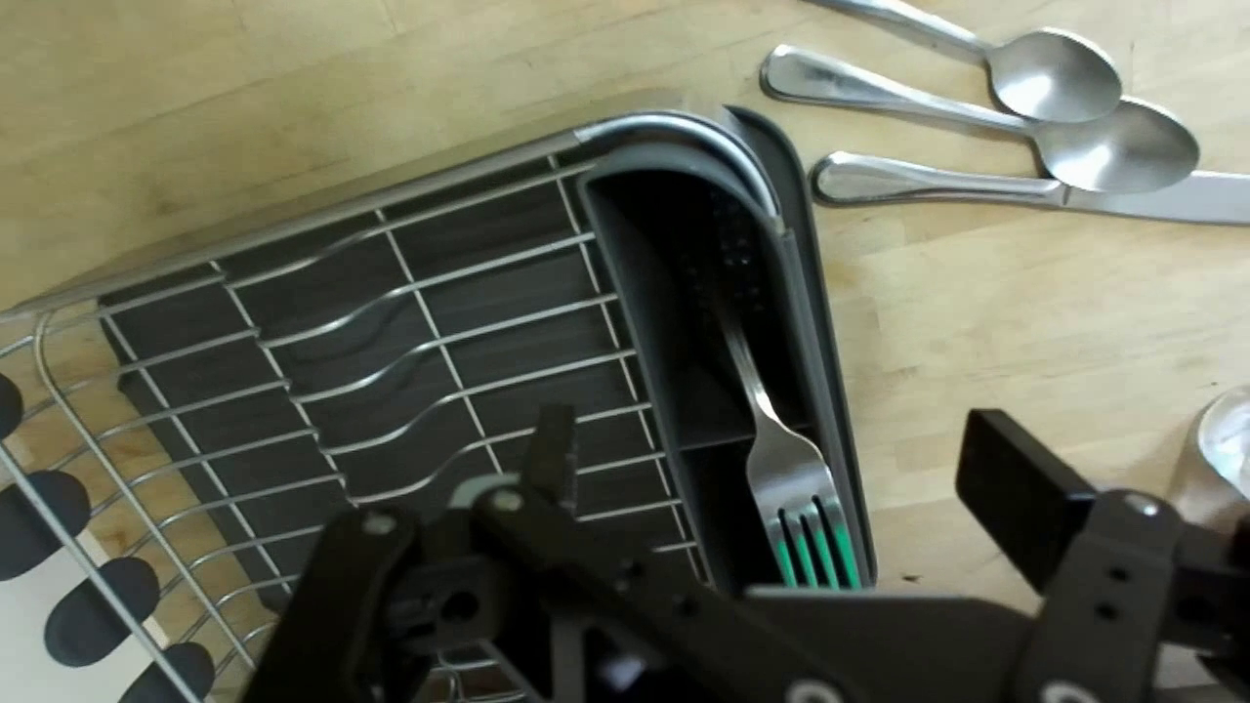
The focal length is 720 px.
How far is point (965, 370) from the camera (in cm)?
39.2
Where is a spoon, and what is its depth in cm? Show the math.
Location: (1126, 152)
Edges: (764, 91), (1197, 157)
Size in pixels = √((1197 - 764)² + (157 - 91)²) = 438 px
True size ≈ 19.1 cm
Depth = focal length · true size / size in pixels = 720 · 19.1 / 438 = 31.4 cm
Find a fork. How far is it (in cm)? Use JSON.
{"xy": [787, 470], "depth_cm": 24.3}
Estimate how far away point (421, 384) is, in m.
0.371
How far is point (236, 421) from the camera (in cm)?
39.1
